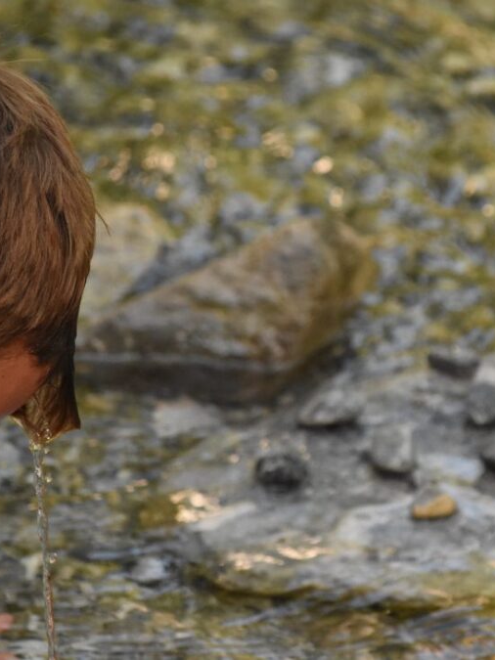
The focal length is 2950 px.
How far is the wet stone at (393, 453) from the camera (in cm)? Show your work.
Edge pixels: (394, 423), (394, 476)
Real size ≈ 11.4 cm
Size in pixels = 476 - 423 = 53 px
Depth = focal length * real size / size in pixels = 2950 * 11.4 / 53 = 634.5 cm
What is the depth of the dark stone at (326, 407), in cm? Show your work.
Edge pixels: (297, 413), (363, 405)
Real size ≈ 15.3 cm
Size in pixels = sqrt((363 - 297)^2 + (413 - 405)^2) = 66 px
Depth = focal length * real size / size in pixels = 2950 * 15.3 / 66 = 683.9 cm
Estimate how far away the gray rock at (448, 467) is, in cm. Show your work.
Edge pixels: (415, 469), (484, 471)
Real size ≈ 14.9 cm
Size in pixels = sqrt((484 - 415)^2 + (471 - 469)^2) = 69 px
Depth = focal length * real size / size in pixels = 2950 * 14.9 / 69 = 637.0 cm
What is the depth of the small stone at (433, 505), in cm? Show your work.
Edge pixels: (409, 510), (458, 506)
Real size ≈ 10.0 cm
Size in pixels = sqrt((458 - 409)^2 + (510 - 506)^2) = 49 px
Depth = focal length * real size / size in pixels = 2950 * 10.0 / 49 = 602.0 cm
